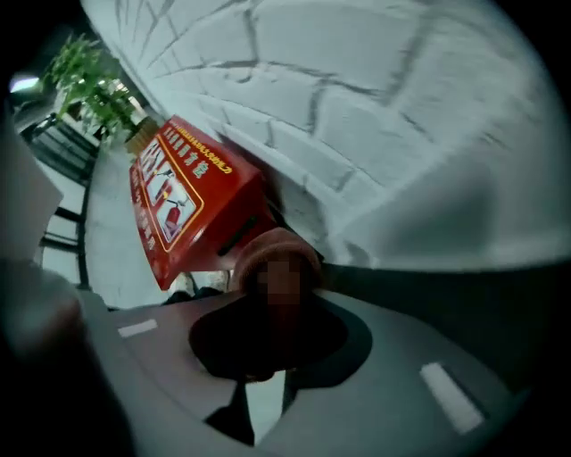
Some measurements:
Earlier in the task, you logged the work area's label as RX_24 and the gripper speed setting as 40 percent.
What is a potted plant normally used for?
It is normally used for decorating a space with greenery.

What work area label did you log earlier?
RX_24

Work out how far the surface at (227, 295) is from the camera's viewpoint. Reply in plain English.
The depth at the surface at (227, 295) is 76mm.

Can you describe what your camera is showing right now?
I see a red box with yellow and white markings beside a white brick wall, with a leafy green plant further back and parts of a gripper in the foreground.

How big is the depth gap between the box at (183, 201) and the point at (277, 251)? Reply in plain English.
The depth of the box at (183, 201) exceeds that of the point at (277, 251) by 46mm.

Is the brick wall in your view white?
Yes, it's white.

